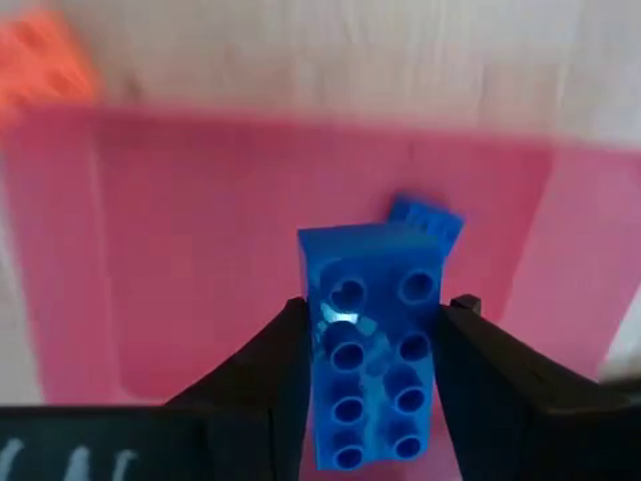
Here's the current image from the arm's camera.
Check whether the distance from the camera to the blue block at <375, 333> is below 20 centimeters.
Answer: yes
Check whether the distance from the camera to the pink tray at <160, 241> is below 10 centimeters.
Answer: no
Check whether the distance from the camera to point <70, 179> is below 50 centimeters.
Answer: yes
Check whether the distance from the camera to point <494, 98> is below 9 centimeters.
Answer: no
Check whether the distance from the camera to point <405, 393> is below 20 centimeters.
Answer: yes
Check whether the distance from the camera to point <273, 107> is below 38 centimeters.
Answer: yes
